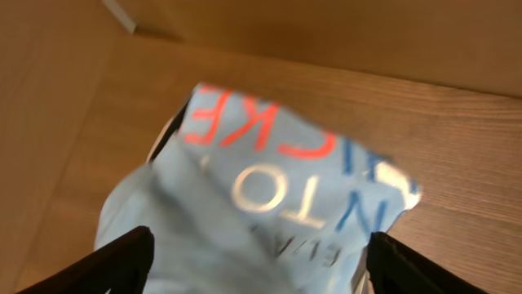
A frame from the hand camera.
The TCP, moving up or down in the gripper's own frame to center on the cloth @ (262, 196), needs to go 2.1 inches down.
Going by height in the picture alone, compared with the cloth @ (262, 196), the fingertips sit lower.
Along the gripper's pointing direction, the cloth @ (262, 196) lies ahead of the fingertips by 4.0 inches.
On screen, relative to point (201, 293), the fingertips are higher.
